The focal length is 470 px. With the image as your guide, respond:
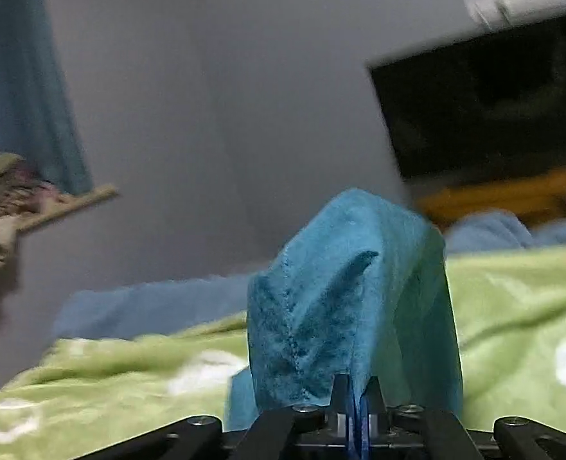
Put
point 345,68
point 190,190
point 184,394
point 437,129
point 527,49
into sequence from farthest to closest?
point 190,190 > point 345,68 > point 437,129 > point 527,49 > point 184,394

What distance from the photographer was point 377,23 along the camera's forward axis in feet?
6.171

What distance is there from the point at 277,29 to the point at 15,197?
4.672ft

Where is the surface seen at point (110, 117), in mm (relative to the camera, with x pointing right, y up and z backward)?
(-851, 554, -2257)

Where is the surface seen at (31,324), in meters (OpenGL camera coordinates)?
(-1.079, -0.368, -1.851)

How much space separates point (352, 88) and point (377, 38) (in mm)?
252

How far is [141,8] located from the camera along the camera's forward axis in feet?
7.927

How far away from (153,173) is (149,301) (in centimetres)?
155.8

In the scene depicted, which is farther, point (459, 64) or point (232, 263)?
point (232, 263)

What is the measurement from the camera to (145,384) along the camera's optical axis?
24.99 inches

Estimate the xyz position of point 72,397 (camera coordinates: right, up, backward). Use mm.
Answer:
(-313, -232, -636)

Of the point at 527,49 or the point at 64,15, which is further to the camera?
the point at 64,15

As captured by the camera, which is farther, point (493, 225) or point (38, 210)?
point (38, 210)

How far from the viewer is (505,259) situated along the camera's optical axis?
488 mm

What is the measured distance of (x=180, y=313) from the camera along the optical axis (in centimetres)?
86.1

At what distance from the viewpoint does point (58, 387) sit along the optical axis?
65.8 centimetres

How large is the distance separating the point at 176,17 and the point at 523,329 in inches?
104.49

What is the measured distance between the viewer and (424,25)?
1.747 metres

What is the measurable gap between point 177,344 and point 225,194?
1962 mm

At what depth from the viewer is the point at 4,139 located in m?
2.083

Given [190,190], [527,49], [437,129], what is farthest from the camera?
[190,190]

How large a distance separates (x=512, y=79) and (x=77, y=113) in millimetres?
1865

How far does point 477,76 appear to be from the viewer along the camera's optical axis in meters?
1.525
